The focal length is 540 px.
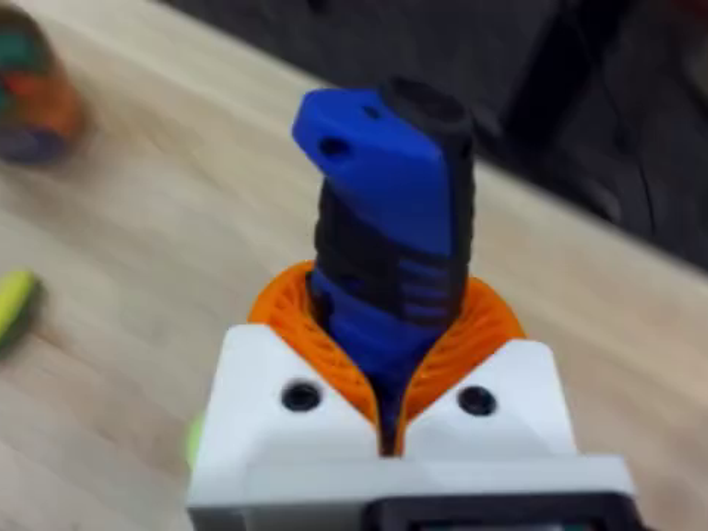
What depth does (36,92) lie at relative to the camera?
1.775 ft

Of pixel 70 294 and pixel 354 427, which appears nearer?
pixel 354 427

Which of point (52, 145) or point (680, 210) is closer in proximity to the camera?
point (52, 145)

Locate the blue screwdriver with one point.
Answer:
(387, 193)

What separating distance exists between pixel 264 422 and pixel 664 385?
58.7 cm

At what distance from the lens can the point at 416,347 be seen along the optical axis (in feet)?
0.524

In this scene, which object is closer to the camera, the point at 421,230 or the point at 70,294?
the point at 421,230

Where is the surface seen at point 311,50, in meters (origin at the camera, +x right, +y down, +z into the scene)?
(-0.143, -0.732, 1.831)

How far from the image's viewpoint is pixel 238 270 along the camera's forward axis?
59.2 centimetres

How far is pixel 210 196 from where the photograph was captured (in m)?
0.618

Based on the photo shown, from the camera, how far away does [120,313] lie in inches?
22.37

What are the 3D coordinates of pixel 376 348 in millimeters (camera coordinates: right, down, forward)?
(7, 25, 161)

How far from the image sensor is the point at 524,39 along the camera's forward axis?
1.910 m

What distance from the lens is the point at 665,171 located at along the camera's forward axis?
5.777 feet

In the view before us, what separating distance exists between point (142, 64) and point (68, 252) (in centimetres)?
25.8

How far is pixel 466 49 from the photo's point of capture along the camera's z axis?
6.167ft

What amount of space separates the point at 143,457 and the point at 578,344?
0.463 meters

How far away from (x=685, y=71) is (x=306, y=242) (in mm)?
1824
